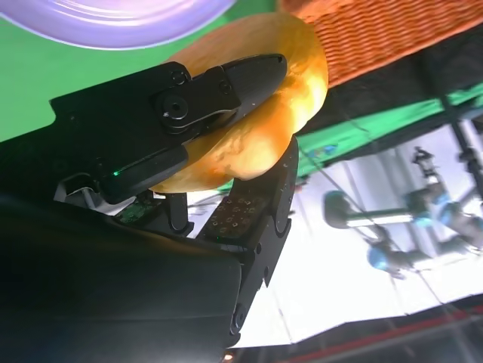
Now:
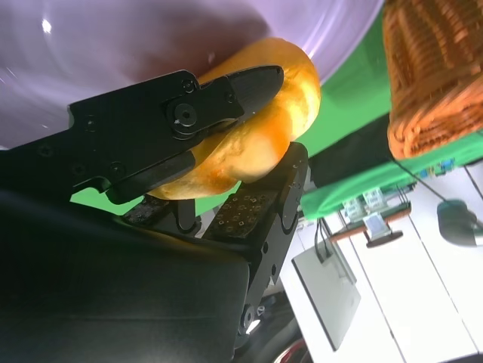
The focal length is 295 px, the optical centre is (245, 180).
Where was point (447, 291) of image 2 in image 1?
[327, 272]
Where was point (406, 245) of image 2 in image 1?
[298, 233]
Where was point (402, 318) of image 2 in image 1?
[291, 297]
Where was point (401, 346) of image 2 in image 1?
[289, 322]
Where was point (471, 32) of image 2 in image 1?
out of view
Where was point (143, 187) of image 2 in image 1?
on the gripper
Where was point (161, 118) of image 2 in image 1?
on the gripper
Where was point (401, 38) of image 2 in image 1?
out of view
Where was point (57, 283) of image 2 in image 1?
on the gripper
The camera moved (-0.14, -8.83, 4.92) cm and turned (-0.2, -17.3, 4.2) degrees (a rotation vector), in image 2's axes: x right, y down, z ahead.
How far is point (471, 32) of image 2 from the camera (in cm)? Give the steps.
In image 1: out of view, so can't triangulate
Depth ≈ 13.4 cm
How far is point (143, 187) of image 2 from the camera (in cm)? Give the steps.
In image 1: it moves with the camera, so can't triangulate
Depth ≈ 7.7 cm
